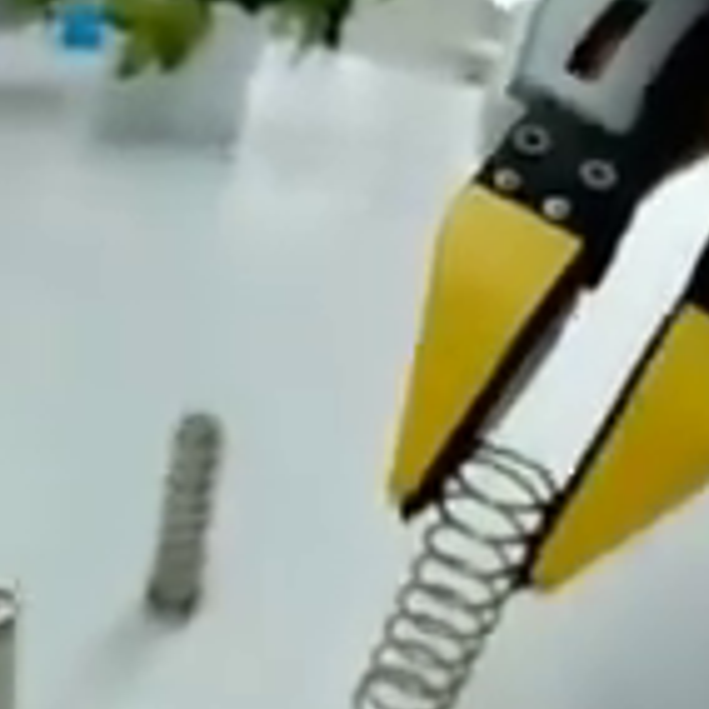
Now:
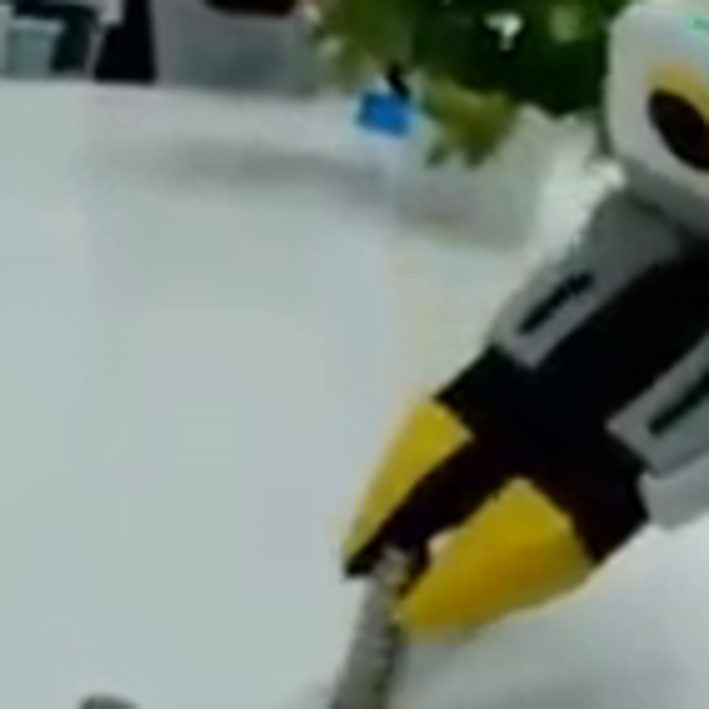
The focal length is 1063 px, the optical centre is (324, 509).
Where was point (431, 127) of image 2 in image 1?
[121, 37]
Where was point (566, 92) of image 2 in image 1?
out of view
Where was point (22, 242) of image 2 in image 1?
out of view
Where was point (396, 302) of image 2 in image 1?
[84, 229]
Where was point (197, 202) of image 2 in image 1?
out of view
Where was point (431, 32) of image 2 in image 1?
out of view
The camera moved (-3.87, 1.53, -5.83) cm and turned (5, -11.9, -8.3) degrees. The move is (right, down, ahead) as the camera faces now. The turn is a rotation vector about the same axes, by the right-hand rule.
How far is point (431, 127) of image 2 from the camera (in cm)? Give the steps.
Same point in image 1: (121, 37)
Lens distortion: too large to triangulate
Estimated depth ≈ 90.6 cm
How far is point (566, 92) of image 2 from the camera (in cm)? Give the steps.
Same point in image 1: out of view, so can't triangulate
Estimated depth ≈ 87.9 cm
